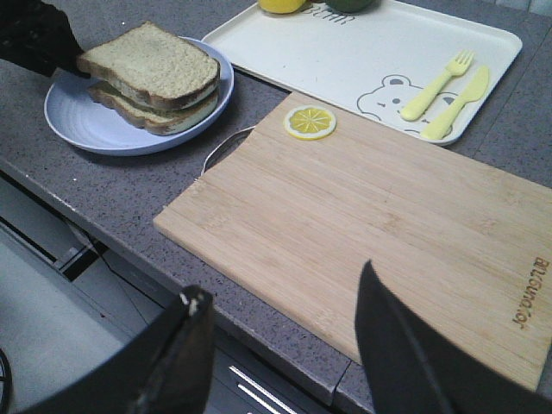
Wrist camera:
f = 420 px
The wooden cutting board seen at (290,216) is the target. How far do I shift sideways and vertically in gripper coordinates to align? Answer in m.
The sideways and vertical offset from the gripper's axis to the wooden cutting board seen at (290,216) is 0.011 metres right and 0.084 metres down.

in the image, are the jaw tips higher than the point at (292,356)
Yes.

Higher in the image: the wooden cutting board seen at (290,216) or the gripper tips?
The wooden cutting board seen at (290,216) is higher in the image.

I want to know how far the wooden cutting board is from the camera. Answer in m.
The range from the camera to the wooden cutting board is 0.395 metres.

